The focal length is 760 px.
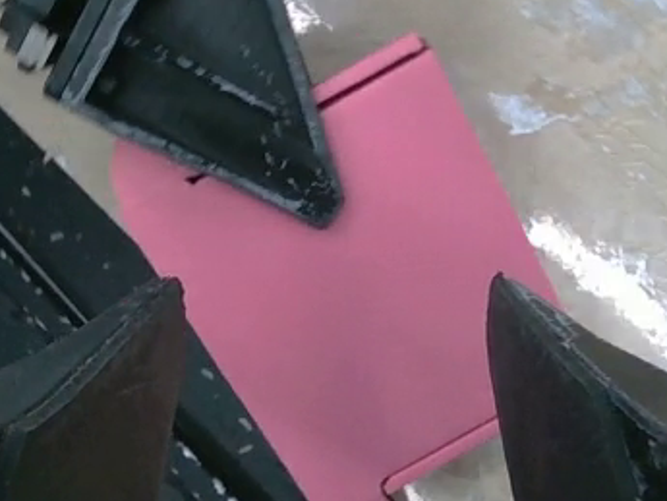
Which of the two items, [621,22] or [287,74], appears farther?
[621,22]

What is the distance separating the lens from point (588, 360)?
0.100m

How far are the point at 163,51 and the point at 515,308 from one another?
11.8cm

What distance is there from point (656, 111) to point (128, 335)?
23.7 cm

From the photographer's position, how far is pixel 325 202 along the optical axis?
0.219 meters

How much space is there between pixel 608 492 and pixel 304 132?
14.4 cm

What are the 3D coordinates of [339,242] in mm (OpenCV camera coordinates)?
(2, -3, 230)

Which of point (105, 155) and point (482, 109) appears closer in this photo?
point (482, 109)

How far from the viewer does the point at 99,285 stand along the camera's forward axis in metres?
0.317

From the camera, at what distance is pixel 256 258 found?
230mm

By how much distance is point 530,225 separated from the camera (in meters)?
0.286

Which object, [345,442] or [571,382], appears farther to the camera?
[345,442]

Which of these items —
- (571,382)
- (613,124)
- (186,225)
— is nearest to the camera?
(571,382)

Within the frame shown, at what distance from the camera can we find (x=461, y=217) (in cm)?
23.0

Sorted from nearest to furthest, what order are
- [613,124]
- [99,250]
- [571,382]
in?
[571,382] < [613,124] < [99,250]

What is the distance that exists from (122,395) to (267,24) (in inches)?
4.73

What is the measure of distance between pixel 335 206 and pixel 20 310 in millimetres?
166

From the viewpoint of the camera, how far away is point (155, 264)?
0.228 meters

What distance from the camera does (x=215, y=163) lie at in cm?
20.8

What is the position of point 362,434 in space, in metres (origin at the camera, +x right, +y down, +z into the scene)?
(0.009, 0.058, 0.244)

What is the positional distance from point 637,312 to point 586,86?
0.088 m

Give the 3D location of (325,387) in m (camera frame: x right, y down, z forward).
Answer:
(-0.002, 0.042, 0.241)

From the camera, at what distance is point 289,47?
0.201 metres
